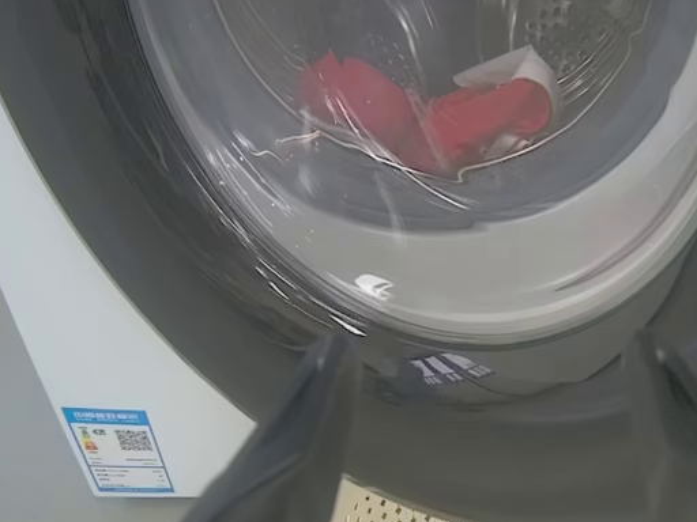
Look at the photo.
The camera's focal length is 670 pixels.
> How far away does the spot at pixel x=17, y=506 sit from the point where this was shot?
0.701 m
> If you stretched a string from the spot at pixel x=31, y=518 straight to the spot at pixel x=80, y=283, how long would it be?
0.302 m
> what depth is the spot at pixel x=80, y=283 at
0.516 m
